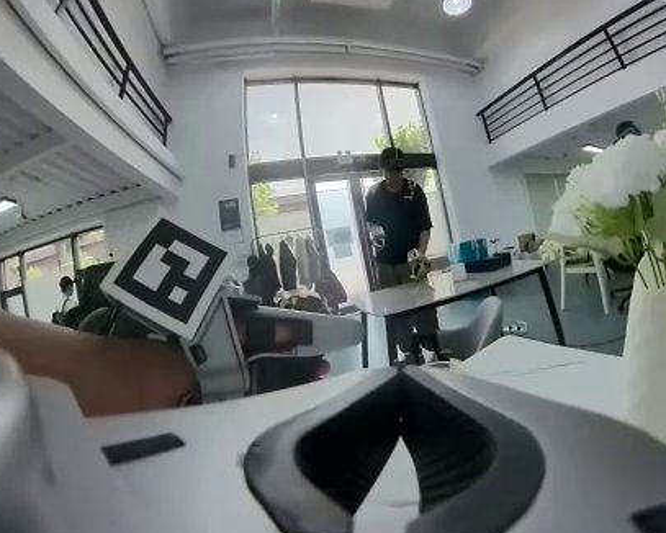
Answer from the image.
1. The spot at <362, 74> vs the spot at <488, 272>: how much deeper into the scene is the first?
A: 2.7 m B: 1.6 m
A
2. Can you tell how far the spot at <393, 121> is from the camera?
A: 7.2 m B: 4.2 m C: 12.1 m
B
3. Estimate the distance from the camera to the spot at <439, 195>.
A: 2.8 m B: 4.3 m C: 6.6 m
B
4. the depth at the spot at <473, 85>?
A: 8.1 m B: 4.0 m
B
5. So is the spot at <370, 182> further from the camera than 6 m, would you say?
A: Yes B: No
B
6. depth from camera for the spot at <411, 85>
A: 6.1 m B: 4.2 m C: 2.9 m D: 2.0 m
B
